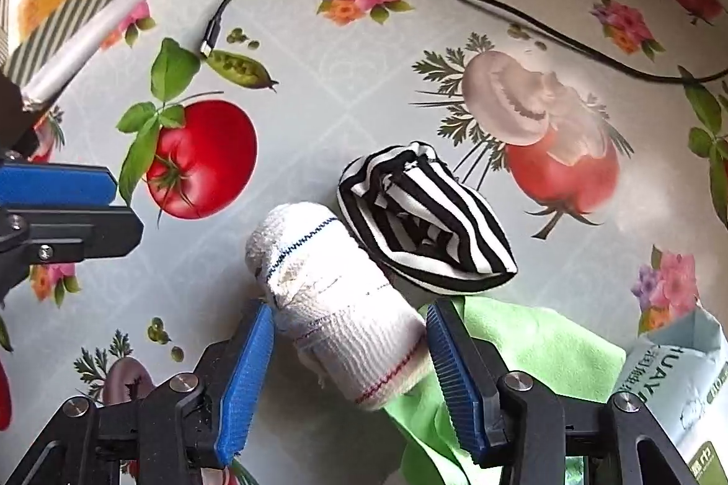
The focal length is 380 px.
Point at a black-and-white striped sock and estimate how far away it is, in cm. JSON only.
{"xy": [428, 222], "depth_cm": 14.1}
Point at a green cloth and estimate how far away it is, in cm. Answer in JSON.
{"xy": [527, 358], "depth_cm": 11.8}
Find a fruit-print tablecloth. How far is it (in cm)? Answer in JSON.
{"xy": [348, 79], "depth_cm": 19.1}
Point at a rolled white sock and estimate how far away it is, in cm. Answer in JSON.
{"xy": [323, 272], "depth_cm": 12.1}
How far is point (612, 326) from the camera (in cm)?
14.1
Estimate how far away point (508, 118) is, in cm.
17.5
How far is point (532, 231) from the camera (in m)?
0.159
